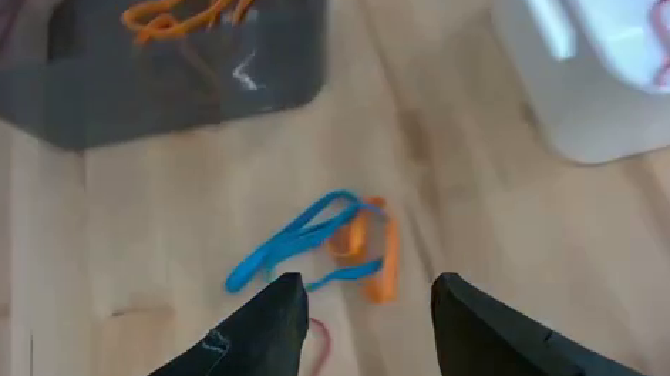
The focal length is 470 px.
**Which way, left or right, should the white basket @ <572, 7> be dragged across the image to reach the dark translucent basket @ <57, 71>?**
left

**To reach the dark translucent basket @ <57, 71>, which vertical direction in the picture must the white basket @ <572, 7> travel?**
down

